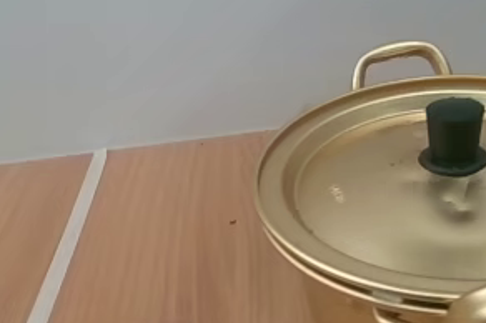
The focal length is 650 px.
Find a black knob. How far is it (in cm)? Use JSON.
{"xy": [455, 152], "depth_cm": 26.0}
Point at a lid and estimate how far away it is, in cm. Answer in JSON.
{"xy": [406, 192], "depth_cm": 26.0}
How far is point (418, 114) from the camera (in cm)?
32.3
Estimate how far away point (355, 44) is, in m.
0.46
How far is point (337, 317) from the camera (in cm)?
25.9
